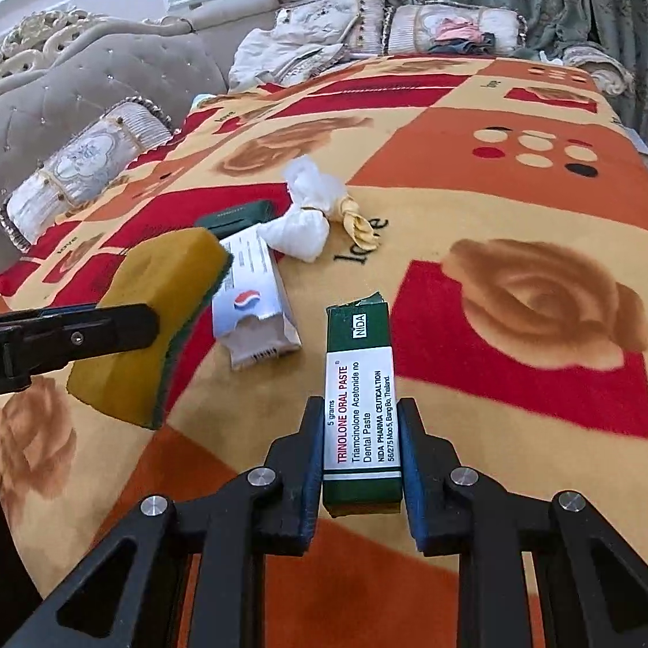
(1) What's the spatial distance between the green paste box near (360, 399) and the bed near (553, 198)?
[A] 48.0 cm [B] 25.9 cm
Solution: B
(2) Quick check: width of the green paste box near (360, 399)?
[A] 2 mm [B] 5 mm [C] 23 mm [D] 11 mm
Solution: C
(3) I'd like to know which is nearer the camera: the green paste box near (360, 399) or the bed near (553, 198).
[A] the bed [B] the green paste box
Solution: B
